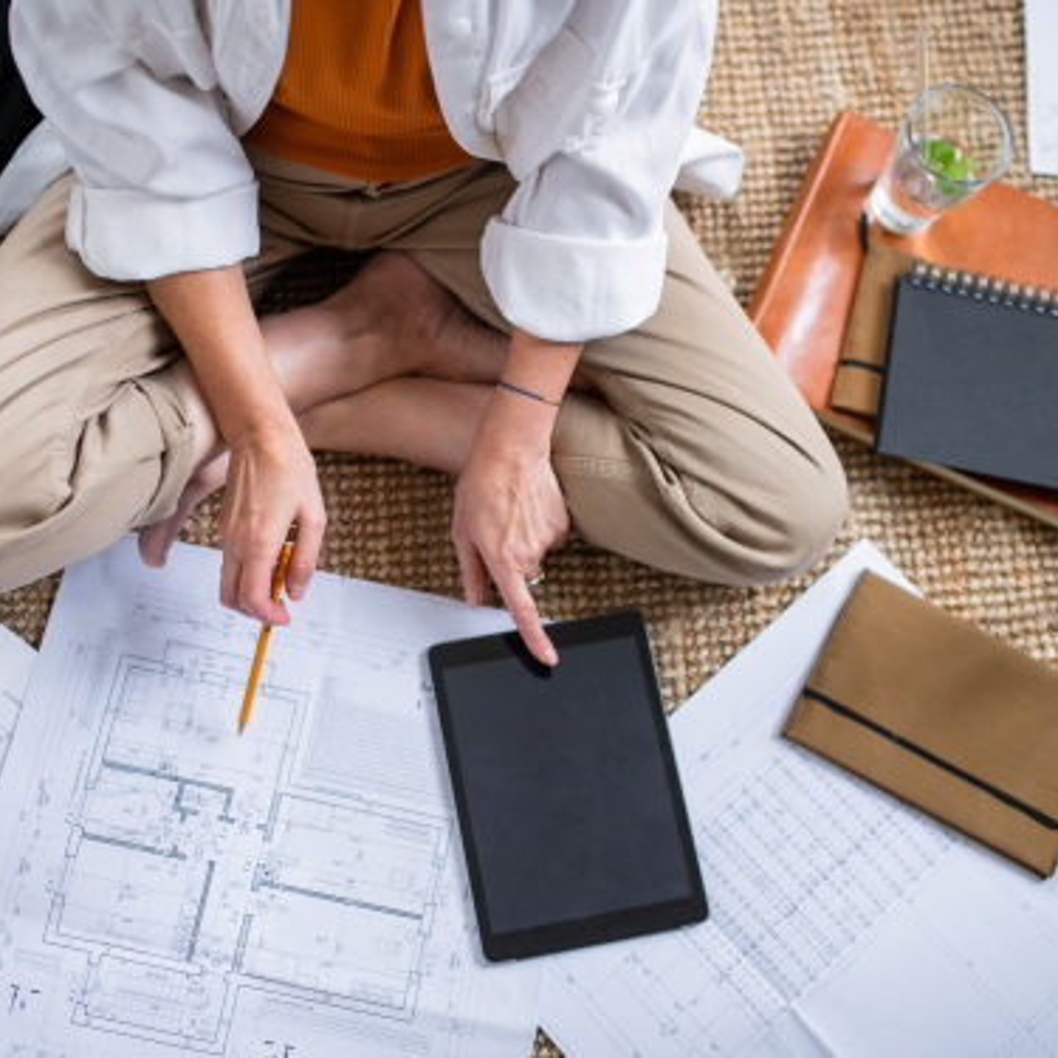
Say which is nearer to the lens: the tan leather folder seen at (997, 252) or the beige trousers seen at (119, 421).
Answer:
The beige trousers sits closer.
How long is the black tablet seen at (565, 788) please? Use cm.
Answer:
My estimate is 23.3 cm.
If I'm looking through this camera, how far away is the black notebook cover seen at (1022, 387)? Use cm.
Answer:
Roughly 111.3 cm.
